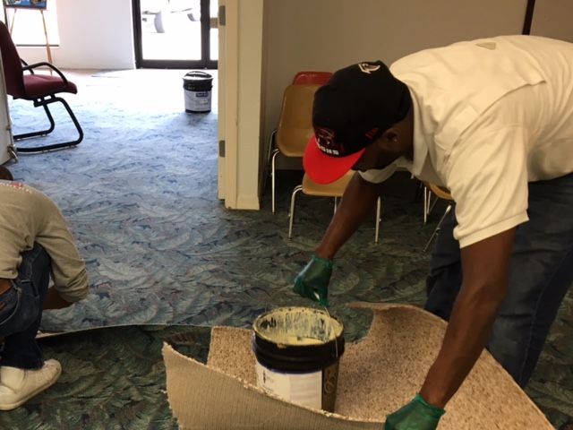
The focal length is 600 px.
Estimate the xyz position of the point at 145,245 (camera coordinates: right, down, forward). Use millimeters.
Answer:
(-687, 146, 2914)

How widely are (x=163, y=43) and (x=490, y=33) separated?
502 cm

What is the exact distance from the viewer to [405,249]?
2.99 meters

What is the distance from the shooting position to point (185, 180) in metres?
3.82

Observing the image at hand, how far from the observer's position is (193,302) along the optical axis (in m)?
2.44

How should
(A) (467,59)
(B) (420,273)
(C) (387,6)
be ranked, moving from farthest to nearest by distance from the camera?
(C) (387,6) → (B) (420,273) → (A) (467,59)

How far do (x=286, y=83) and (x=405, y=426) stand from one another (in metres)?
3.01

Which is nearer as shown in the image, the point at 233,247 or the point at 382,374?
the point at 382,374

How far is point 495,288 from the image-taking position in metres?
1.01

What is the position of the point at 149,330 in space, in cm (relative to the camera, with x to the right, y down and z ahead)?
(-51, 42, 220)

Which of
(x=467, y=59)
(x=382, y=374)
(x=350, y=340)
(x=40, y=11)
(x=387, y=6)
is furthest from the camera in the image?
(x=40, y=11)

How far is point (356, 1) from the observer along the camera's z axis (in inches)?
142

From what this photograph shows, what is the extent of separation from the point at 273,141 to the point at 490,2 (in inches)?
62.3

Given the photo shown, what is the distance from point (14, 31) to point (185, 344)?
6.66m

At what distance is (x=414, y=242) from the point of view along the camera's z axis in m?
3.08

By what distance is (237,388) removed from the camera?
3.80 ft

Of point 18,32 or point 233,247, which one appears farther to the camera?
point 18,32

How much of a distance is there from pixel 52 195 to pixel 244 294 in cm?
158

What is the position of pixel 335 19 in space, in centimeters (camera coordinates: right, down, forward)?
(30, -119, 365)

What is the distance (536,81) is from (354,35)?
2674 millimetres

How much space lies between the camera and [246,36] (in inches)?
119

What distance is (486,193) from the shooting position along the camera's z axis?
1.01m

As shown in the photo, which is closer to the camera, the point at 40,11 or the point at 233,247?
the point at 233,247
